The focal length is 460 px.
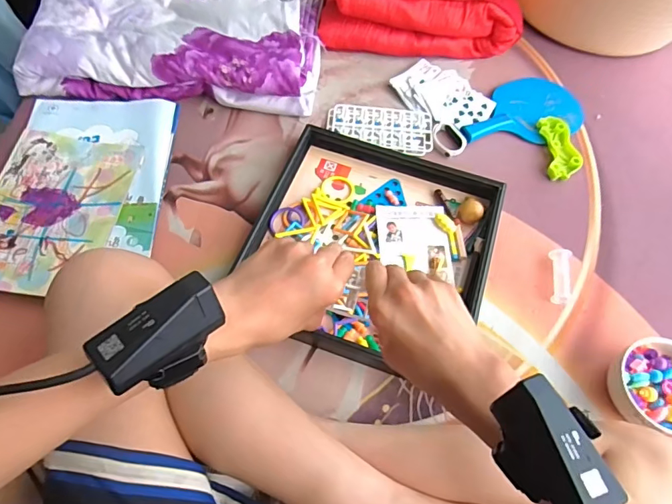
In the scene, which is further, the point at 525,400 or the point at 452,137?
the point at 452,137

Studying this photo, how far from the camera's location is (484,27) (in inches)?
28.85

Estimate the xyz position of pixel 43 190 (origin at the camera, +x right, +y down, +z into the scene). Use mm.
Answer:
(-387, -82, 604)

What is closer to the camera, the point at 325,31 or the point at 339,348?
the point at 339,348

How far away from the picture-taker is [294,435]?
0.413 meters

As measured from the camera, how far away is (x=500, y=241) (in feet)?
2.066

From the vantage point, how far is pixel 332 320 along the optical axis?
0.545m

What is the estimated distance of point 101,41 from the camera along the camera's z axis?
67.8 cm

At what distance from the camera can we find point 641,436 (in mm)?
434

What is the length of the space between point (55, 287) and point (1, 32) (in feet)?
3.010

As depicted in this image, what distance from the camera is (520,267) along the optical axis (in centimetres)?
61.8

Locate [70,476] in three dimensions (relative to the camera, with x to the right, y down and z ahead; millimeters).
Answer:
(-206, 174, 353)

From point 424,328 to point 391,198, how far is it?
1.138 feet

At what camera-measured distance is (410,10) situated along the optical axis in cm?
71.5

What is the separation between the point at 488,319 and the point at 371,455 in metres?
0.237

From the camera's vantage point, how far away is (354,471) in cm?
41.8

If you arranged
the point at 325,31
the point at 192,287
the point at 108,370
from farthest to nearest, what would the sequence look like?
the point at 325,31 → the point at 192,287 → the point at 108,370

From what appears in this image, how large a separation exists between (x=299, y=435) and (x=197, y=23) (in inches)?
25.16

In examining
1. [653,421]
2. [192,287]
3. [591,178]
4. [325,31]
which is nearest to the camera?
[192,287]

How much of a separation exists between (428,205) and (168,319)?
0.464 m

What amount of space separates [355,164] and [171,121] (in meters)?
0.284

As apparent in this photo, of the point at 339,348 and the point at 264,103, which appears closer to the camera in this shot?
the point at 339,348

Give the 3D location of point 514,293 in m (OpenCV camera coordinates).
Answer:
(0.235, 0.055, 0.599)
